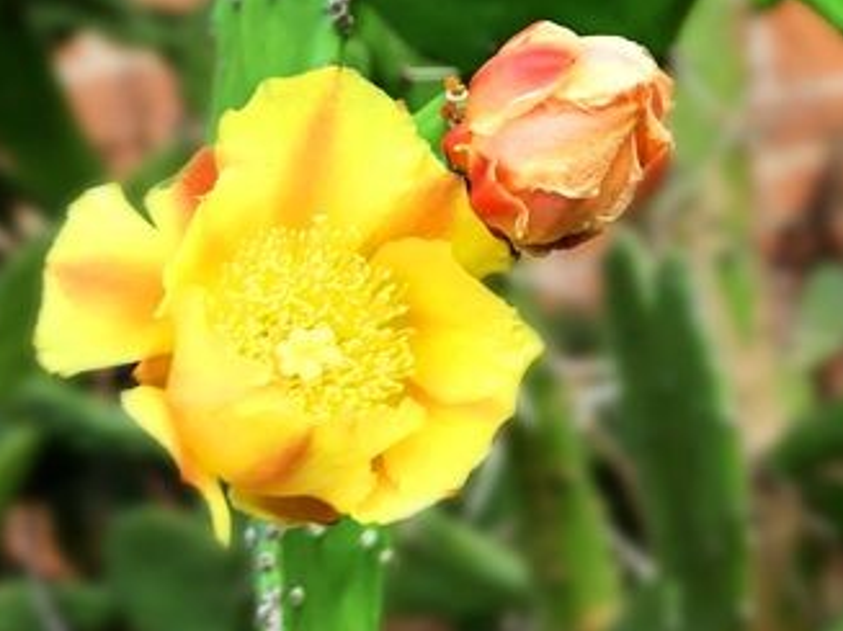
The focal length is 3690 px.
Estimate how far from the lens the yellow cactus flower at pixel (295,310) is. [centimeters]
55 cm.
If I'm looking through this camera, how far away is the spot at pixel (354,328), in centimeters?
55 cm.
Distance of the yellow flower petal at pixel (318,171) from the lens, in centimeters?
55 cm.
